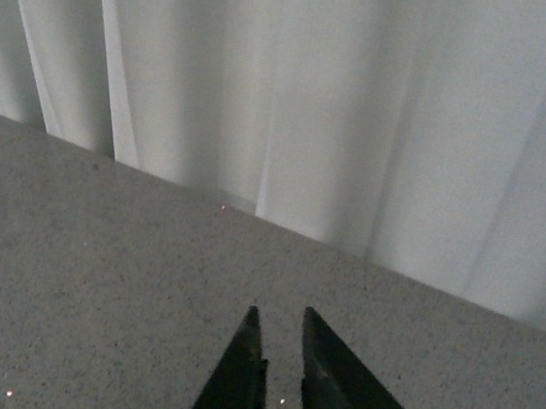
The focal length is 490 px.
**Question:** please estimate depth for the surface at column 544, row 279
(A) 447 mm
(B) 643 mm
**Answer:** (A) 447 mm

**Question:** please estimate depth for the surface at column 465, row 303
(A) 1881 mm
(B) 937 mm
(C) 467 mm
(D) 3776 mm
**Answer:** (C) 467 mm

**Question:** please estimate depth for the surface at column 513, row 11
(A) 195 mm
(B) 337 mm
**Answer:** (B) 337 mm

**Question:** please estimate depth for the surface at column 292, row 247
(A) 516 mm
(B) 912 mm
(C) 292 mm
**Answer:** (A) 516 mm

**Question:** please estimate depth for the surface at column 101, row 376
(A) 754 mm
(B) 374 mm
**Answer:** (B) 374 mm

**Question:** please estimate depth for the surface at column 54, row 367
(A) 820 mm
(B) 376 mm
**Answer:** (B) 376 mm

